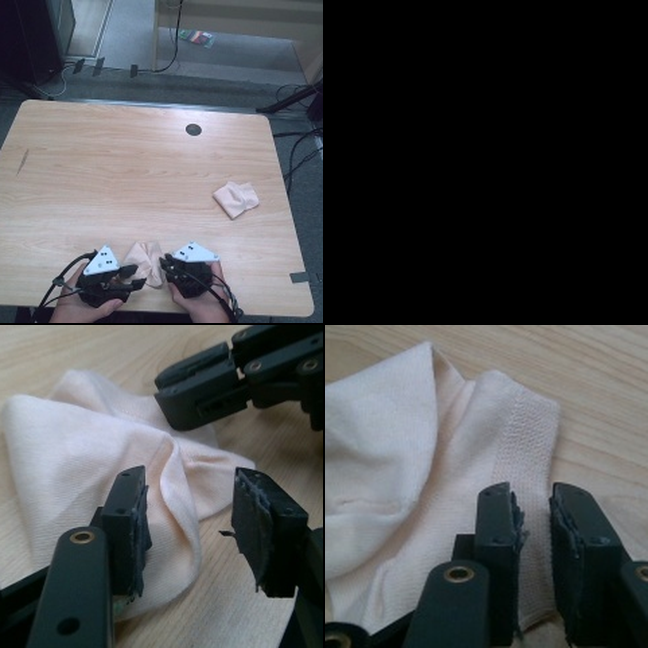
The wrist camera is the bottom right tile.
Q1. Could you figure out which of point column 584, row 548 and point column 631, row 512 is farther away?
A1. point column 631, row 512

Q2. Roughly how far is point column 365, row 526 from the pale pink sock seen at column 396, row 496 in the actual scene in millimeters? Number only.
A2. 11

Q3. how far is it point column 633, row 528 to point column 429, row 486
Measure in millimeters. Number only.
A3. 61

Q4. Depth of the pale pink sock seen at column 396, row 496 from the viewer in millimeters? Number only.
A4. 99

Q5. What's the camera's distance to point column 372, row 533 in millimeters? Number only.
A5. 95

Q6. If you measured straight from point column 372, row 533 to point column 584, row 548 with a ruler, what would you get in millimeters? Number only.
A6. 54

Q7. Need depth of point column 633, row 528 from the camera. Measure in millimeters. Number only.
A7. 109

